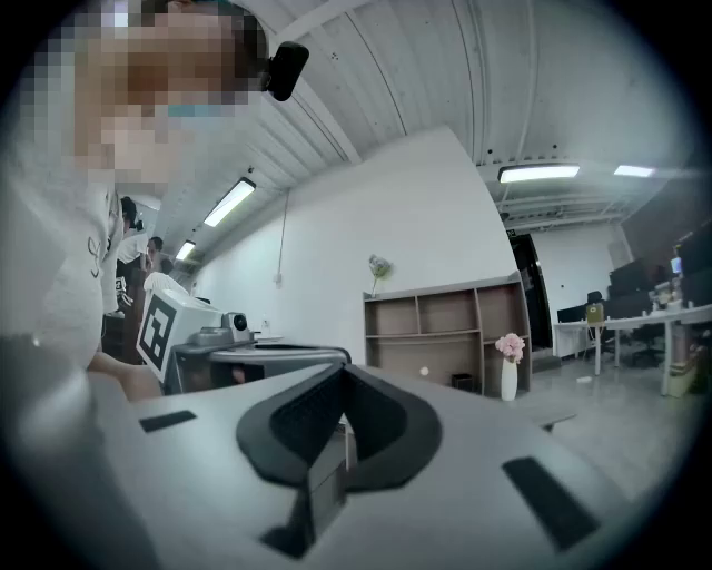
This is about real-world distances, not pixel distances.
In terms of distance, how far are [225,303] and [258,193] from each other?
1.693 meters

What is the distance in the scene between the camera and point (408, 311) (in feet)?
3.259

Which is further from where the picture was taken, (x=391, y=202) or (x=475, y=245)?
(x=391, y=202)

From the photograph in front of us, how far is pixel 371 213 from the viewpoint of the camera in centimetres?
129.4

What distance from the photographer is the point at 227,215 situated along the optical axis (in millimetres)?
2310

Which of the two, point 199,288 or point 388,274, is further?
point 199,288

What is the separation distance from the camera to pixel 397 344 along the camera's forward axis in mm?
986

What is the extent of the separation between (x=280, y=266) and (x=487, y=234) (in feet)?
5.904

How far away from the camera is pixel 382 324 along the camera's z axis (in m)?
1.060

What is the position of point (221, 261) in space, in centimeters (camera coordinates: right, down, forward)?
(-229.7, -42.8, 264.0)

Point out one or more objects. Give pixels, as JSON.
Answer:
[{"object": "vase", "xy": [511, 373]}]

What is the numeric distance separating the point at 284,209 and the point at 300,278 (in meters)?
1.028

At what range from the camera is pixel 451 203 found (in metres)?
0.996

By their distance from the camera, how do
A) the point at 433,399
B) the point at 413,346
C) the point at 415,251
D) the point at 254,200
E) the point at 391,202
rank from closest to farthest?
the point at 433,399
the point at 413,346
the point at 415,251
the point at 391,202
the point at 254,200

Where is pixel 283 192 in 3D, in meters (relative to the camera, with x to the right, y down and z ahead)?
(-0.879, -1.256, 2.036)

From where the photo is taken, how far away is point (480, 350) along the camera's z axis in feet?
2.218

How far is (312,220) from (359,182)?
0.600 metres

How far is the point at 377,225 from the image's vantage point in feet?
4.064
